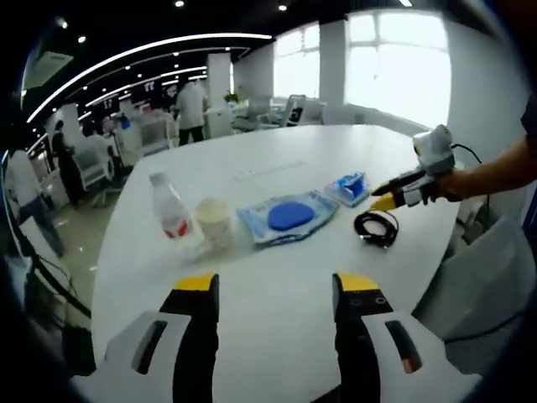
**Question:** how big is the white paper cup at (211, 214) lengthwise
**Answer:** I'd say 90 millimeters.

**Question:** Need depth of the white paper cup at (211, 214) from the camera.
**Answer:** Looks like 283 millimeters.

